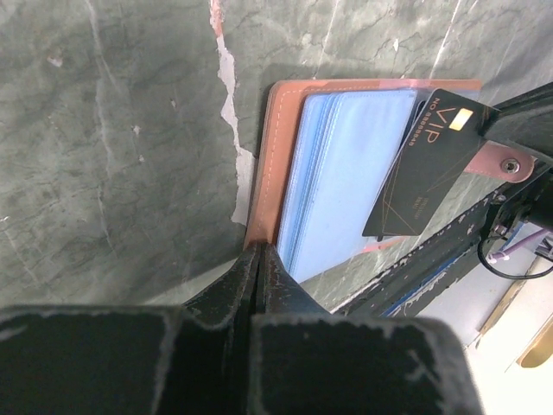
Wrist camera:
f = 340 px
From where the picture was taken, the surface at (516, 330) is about 78 cm away.
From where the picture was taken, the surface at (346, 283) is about 23 cm away.
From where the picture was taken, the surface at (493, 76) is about 21 cm away.
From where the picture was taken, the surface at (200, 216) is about 13 cm away.
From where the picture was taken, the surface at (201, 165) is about 12 cm away.
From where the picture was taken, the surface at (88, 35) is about 8 cm away.
